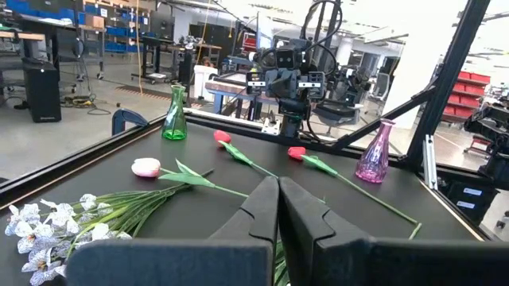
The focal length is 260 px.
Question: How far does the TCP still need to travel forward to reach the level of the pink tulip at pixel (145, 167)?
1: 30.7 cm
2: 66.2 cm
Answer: 1

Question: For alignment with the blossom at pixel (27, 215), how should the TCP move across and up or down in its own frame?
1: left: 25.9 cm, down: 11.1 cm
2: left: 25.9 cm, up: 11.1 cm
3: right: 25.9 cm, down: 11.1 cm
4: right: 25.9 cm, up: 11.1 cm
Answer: 1

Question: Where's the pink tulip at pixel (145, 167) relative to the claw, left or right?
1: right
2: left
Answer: 2

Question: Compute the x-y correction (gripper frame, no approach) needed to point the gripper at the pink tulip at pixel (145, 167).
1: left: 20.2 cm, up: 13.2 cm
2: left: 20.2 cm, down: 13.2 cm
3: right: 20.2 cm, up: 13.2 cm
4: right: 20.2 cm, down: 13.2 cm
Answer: 2

